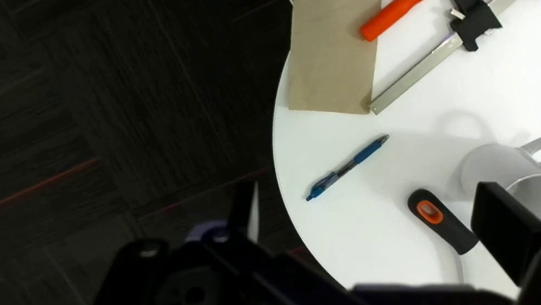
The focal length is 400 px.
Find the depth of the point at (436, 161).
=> 52.7 centimetres.
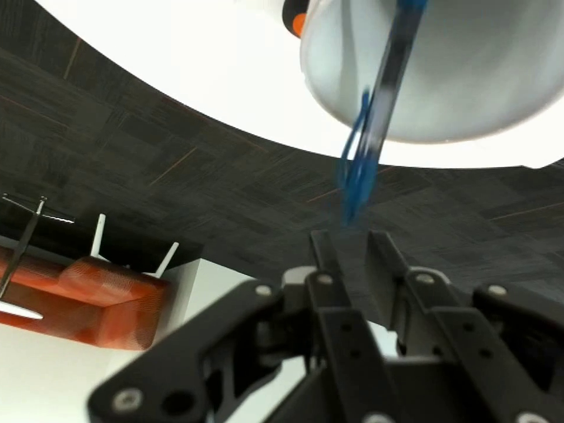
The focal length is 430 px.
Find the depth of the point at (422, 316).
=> 11.3 centimetres.
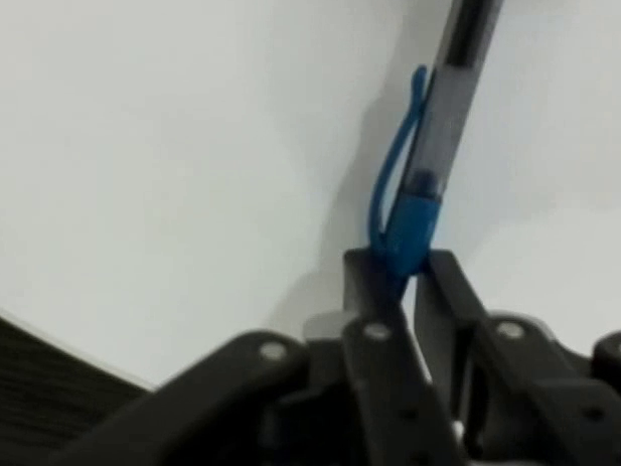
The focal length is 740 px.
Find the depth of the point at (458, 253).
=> 18.8 centimetres.
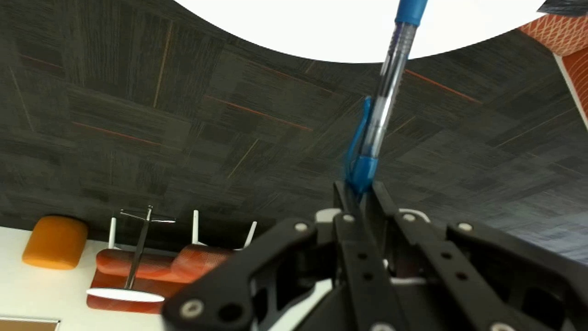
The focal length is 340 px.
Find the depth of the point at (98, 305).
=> 381.9 centimetres.
